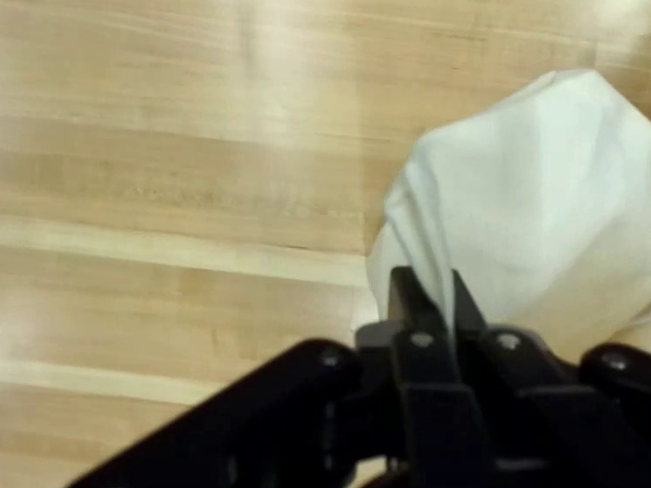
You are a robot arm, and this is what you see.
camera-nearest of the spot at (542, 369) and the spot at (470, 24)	The spot at (542, 369).
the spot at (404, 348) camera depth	12 centimetres.
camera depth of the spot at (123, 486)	9 centimetres.
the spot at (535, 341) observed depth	13 centimetres.
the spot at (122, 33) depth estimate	43 centimetres.
